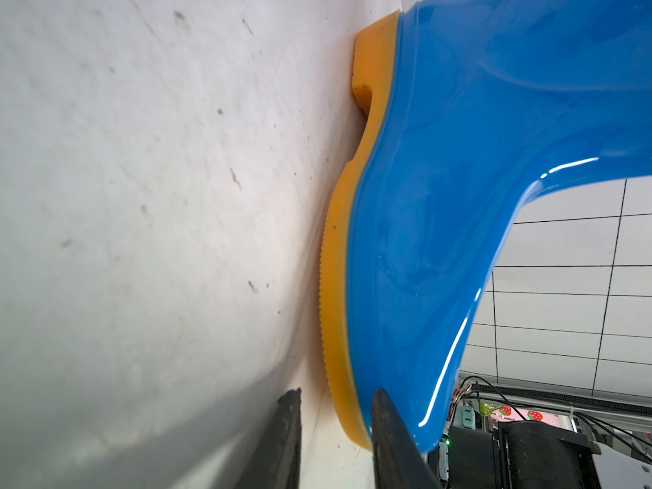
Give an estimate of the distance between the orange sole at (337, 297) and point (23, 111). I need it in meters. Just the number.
0.083
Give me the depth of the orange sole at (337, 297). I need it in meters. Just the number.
0.097
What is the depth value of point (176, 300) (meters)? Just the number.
0.060
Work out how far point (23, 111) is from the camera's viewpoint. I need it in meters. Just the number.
0.041
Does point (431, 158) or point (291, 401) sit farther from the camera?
point (431, 158)
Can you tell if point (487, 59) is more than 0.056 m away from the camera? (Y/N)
Y.
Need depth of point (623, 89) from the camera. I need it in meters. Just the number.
0.096
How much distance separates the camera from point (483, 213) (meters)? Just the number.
0.103
